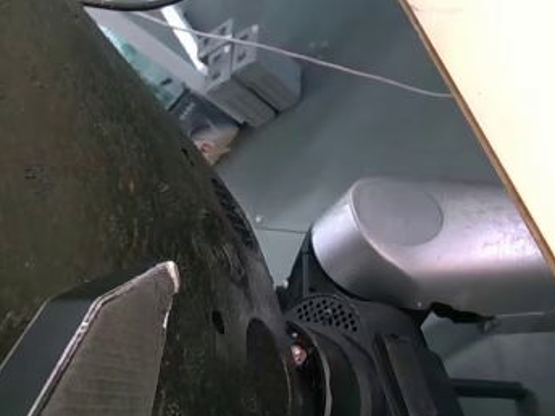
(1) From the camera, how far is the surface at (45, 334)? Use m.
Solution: ~0.076 m
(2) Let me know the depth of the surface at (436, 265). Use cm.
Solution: ~38.7 cm
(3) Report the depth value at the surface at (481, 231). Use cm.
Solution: ~39.9 cm
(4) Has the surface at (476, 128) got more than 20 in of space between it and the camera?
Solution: no
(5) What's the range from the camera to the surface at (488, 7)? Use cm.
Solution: ~25.9 cm
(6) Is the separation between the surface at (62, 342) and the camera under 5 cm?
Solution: no
